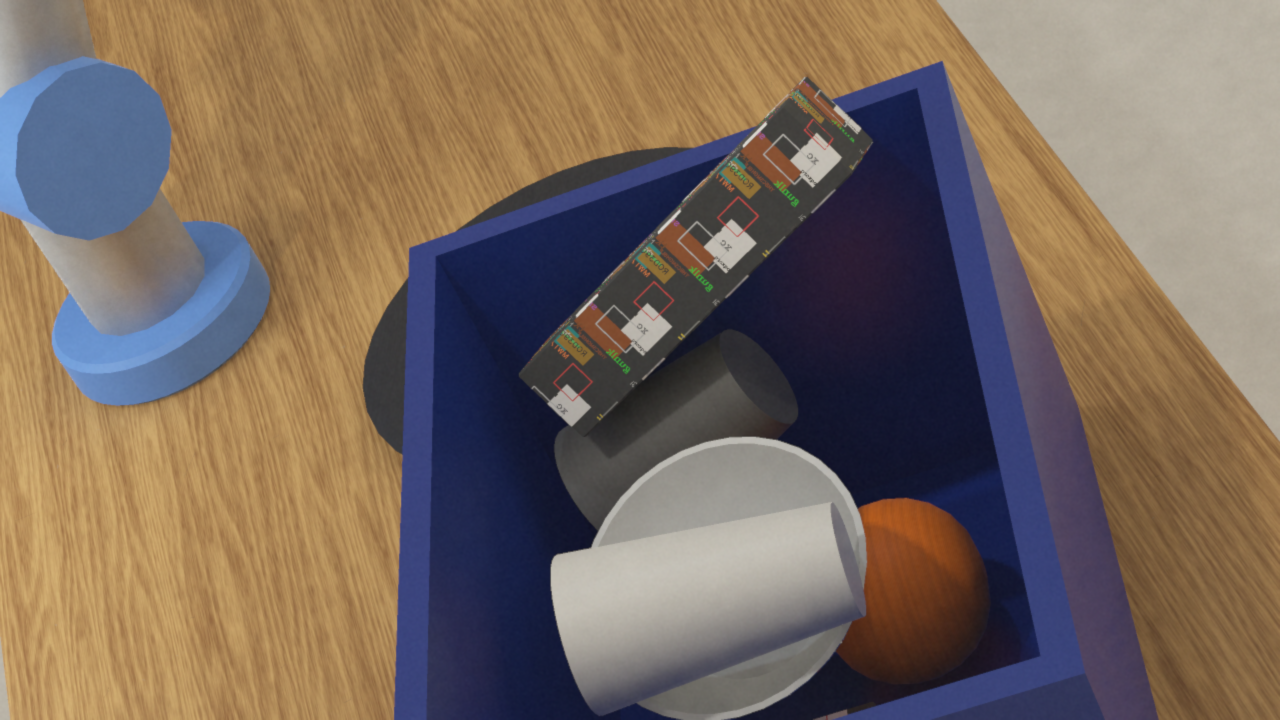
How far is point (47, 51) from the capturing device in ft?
5.201

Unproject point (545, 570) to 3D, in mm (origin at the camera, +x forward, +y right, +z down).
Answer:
(1295, -44, 97)

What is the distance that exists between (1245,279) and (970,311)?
5.158 ft

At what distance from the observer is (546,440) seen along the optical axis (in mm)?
1361

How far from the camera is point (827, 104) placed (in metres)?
1.221

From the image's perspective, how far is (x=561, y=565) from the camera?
1.127 metres

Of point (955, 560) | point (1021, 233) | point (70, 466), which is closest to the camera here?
point (955, 560)

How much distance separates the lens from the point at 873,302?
1.316 m

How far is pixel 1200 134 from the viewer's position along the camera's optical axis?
9.211ft

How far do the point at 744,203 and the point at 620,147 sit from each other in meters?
0.507

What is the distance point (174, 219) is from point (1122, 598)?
0.692 meters

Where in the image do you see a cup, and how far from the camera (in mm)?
(676, 419), 1265 mm

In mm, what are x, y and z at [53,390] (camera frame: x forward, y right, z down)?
(1743, -364, 19)

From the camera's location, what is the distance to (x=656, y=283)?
4.017 ft

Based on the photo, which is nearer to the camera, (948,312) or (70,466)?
(948,312)

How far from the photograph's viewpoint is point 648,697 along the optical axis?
1132 millimetres

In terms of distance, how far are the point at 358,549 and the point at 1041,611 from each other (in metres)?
0.606

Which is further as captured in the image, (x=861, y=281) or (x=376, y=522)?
(x=376, y=522)
